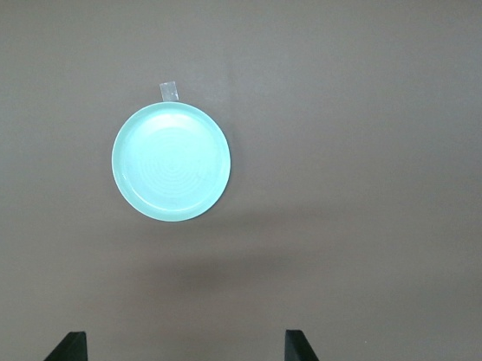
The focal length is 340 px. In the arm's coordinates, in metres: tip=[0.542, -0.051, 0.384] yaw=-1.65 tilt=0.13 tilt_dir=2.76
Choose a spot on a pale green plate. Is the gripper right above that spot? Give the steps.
Pale green plate: at (171, 162)
Going straight down, the gripper lands at: (209, 200)
Gap right in the picture ≈ -0.060 m
Gap up in the picture ≈ 0.059 m
Picture right, in the arm's axes = (cos(yaw), sin(yaw)) = (cos(-1.65), sin(-1.65)) = (-0.079, -0.997)
Picture up, in the arm's axes = (-sin(yaw), cos(yaw)) = (0.997, -0.079)
Move = gap right × picture right + gap up × picture up = -0.060 × (-0.079, -0.997) + 0.059 × (0.997, -0.079) = (0.064, 0.055) m
Target = tip + move = (0.542, -0.051) + (0.064, 0.055) = (0.606, 0.004) m
Length of the move = √(0.064² + 0.055²) = 0.084 m
Lined up (within 0.02 m)? 0.084 ≥ 0.02, so no
